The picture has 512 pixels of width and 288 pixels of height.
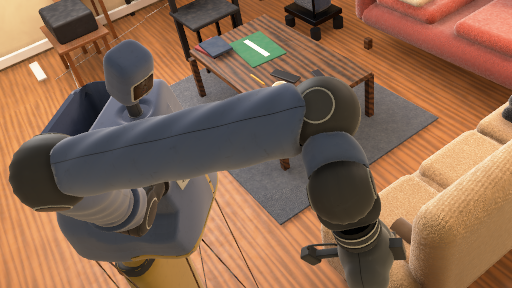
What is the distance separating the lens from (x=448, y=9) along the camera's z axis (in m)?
3.549

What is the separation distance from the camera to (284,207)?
3.065 metres

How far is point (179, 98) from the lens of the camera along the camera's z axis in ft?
13.626

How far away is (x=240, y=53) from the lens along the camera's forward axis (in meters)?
3.687

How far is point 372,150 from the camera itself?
3306 millimetres

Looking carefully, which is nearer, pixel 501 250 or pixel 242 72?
pixel 501 250

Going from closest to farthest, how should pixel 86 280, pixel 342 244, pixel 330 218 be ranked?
pixel 330 218 < pixel 342 244 < pixel 86 280

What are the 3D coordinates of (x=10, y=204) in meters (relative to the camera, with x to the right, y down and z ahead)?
(-1.838, 0.453, 3.545)

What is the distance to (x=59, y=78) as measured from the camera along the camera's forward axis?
15.719 ft

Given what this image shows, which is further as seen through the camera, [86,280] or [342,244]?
[86,280]

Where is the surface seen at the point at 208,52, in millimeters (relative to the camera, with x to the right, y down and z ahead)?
(-372, -716, 3705)

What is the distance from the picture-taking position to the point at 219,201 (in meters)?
3.221

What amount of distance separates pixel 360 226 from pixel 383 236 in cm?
5.1

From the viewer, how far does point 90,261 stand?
9.938 ft

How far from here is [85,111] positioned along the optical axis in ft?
5.118

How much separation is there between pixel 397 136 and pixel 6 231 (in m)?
2.850

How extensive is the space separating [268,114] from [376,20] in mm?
3630

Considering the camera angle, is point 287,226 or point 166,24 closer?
point 287,226

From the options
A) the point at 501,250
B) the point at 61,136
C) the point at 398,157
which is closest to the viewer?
the point at 61,136

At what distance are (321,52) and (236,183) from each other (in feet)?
3.821

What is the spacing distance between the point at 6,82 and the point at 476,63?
4.427 m

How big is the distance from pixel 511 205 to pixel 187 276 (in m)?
1.331

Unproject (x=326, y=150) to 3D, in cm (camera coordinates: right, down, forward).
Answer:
(7.8, 0.7, 52.2)
